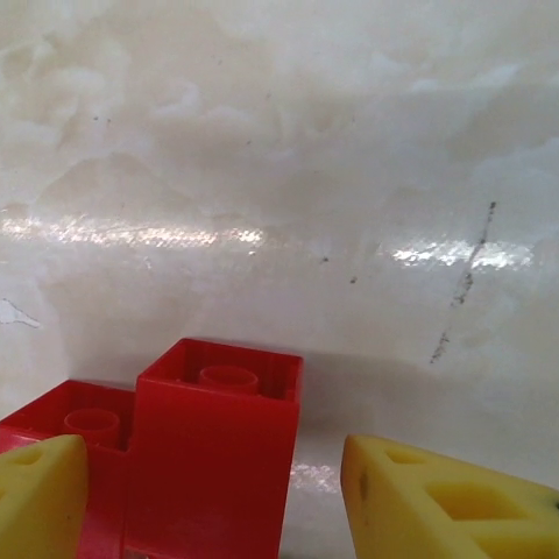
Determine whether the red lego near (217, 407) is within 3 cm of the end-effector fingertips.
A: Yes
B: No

A

